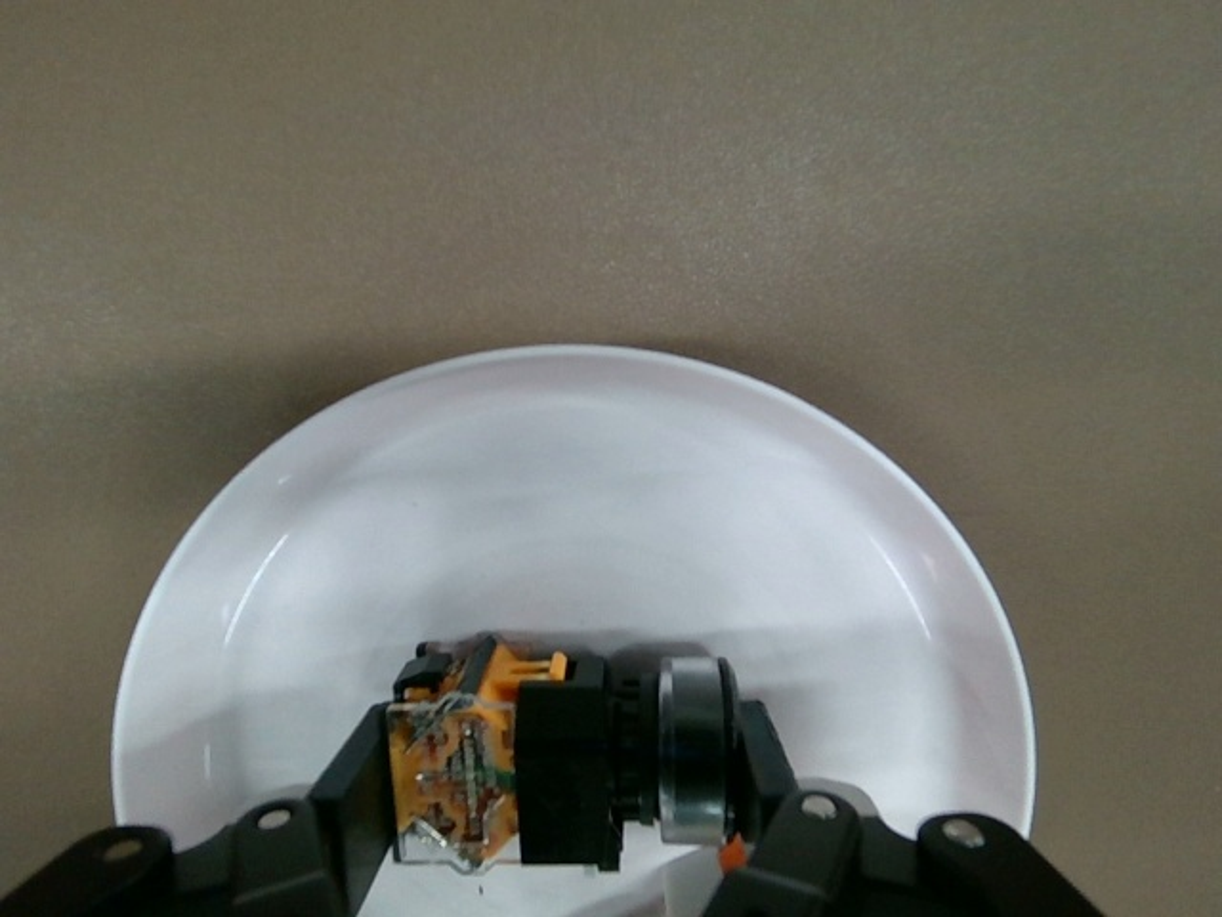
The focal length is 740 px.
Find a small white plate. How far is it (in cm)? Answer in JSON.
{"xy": [608, 497], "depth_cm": 15.2}
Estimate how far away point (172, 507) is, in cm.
15.6
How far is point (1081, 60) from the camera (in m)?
0.144
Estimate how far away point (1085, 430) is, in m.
0.158
